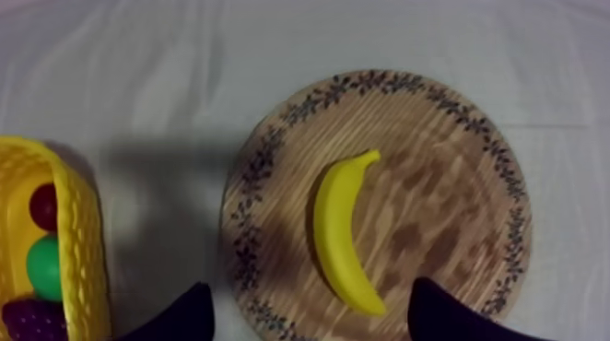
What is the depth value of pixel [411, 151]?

37 cm.

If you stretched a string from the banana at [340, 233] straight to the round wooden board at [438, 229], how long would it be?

12 cm.

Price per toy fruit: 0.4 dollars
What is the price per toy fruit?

0.4 dollars

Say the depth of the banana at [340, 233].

33 cm.

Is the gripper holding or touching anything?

No, nothing

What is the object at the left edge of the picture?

It is a yellow basket with a few colourful items inside.

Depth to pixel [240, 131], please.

37 cm.

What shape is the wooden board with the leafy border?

Round

